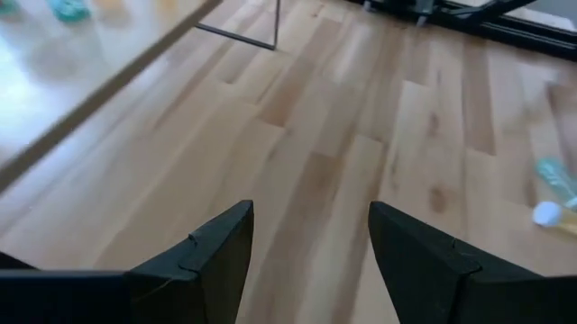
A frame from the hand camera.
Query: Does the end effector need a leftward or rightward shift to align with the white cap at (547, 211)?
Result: right
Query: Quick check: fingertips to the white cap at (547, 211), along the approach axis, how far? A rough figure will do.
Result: 176 millimeters
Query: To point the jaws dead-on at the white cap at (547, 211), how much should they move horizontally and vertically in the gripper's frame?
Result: right by 263 millimeters and down by 97 millimeters
